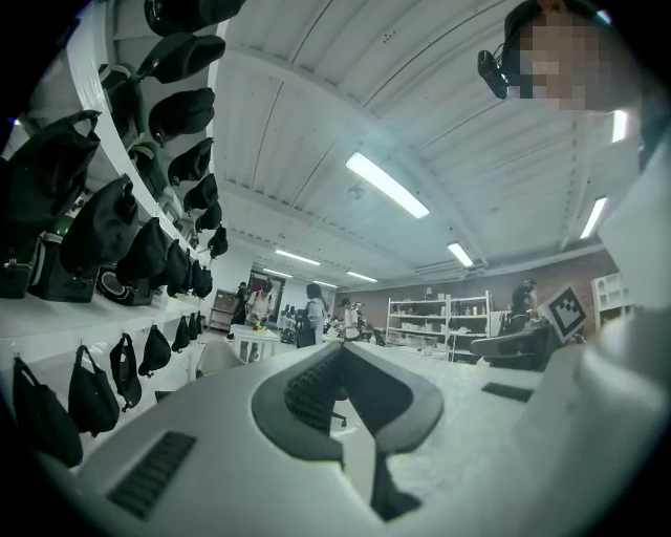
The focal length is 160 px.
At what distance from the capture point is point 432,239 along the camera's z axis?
9.722 ft

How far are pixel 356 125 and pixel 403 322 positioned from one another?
4915 millimetres

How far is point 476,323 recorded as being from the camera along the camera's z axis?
293.1cm

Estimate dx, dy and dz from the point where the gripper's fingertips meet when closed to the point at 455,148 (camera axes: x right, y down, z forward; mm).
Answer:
(1201, -1262, 1073)

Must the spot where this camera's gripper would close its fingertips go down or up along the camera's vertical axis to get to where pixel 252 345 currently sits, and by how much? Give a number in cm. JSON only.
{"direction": "down", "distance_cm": 140.8}

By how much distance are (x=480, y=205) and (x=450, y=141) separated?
47.92 inches

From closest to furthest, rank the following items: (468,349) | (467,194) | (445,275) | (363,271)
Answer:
(467,194), (468,349), (445,275), (363,271)

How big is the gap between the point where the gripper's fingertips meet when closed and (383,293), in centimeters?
562.2

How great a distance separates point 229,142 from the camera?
1422 millimetres

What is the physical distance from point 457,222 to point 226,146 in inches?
131.95

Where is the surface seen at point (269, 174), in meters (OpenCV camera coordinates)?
(-0.969, -1.293, 1.970)

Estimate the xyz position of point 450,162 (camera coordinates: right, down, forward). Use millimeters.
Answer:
(1244, -1151, 1354)

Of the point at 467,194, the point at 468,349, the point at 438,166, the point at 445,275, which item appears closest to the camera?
the point at 438,166

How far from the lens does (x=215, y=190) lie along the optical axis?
0.70 meters

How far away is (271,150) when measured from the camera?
62.49 inches

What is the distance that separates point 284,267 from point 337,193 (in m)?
3.69

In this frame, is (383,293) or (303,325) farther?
(383,293)

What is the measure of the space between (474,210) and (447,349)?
10.450ft

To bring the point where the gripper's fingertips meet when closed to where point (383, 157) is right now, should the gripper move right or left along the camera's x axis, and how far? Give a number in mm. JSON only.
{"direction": "right", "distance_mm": 495}

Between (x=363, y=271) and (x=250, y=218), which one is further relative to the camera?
(x=363, y=271)

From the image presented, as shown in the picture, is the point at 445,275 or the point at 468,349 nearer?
the point at 468,349

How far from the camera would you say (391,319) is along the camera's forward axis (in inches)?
193.21

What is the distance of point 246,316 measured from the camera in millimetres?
2481

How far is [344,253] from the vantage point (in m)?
4.30

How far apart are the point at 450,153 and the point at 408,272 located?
3.92 meters

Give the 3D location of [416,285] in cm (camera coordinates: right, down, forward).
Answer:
(250.8, 65.2, 473.5)

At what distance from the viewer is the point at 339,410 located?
5.229 feet
